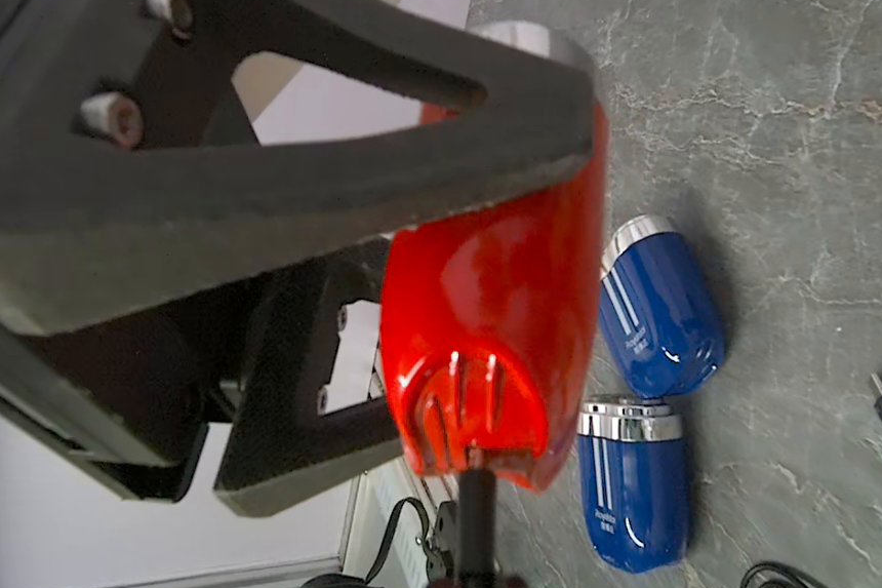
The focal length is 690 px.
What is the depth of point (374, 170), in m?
0.090
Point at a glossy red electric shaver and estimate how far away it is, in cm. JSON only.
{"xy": [488, 294], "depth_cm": 9.7}
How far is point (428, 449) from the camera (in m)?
0.102
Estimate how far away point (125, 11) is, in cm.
9.6
